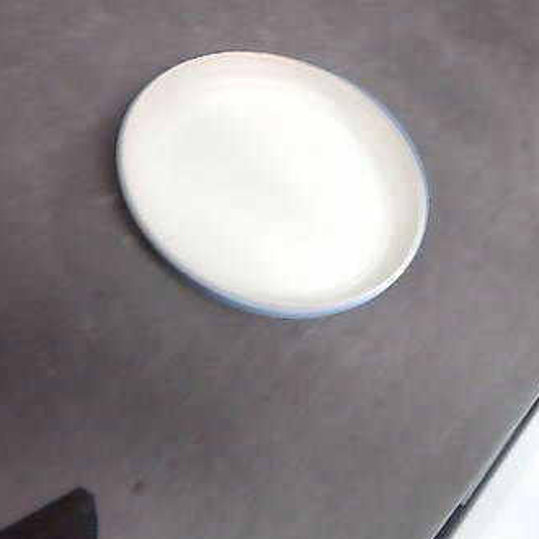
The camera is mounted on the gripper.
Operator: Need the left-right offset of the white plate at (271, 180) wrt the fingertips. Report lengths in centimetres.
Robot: The left/right gap between the gripper fingers and the white plate measures 7cm left.
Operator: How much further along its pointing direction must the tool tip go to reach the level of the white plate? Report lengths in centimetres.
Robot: Along the gripper's pointing direction, the white plate lies ahead of the fingertips by 41cm.
